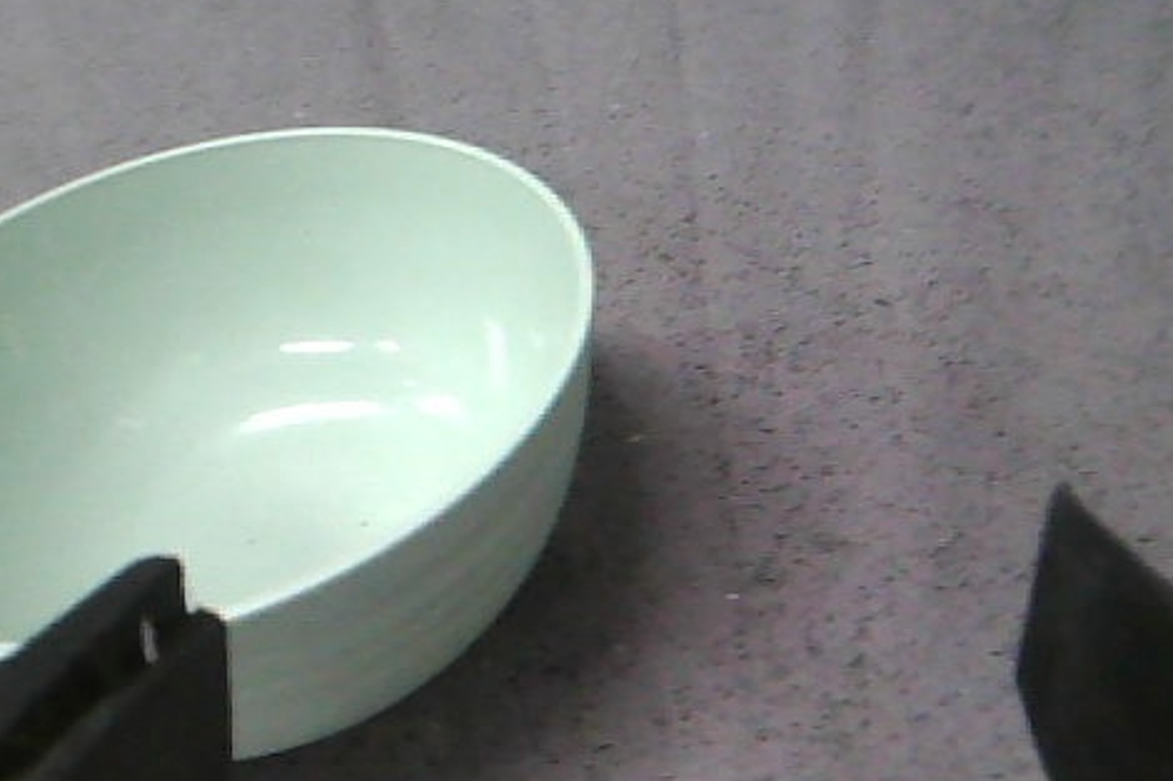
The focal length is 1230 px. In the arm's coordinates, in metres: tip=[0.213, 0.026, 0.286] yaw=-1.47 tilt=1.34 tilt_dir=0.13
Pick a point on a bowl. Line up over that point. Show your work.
Bowl: at (280, 363)
Spot straight below the gripper: below the picture
Offset right in the picture ≈ -0.127 m
Offset up in the picture ≈ 0.246 m
Picture right, in the arm's axes = (cos(yaw), sin(yaw)) = (cos(-1.47), sin(-1.47)) = (0.101, -0.995)
Picture up, in the arm's axes = (-sin(yaw), cos(yaw)) = (0.995, 0.101)
Move = offset right * picture right + offset up * picture up = -0.127 * (0.101, -0.995) + 0.246 * (0.995, 0.101) = (0.232, 0.151) m
New position = tip + move = (0.213, 0.026) + (0.232, 0.151) = (0.445, 0.177) m
Length of the move = sqrt(0.232^2 + 0.151^2) = 0.277 m
Lined up before moving (within 0.02 m)? 0.277 >= 0.02, so no
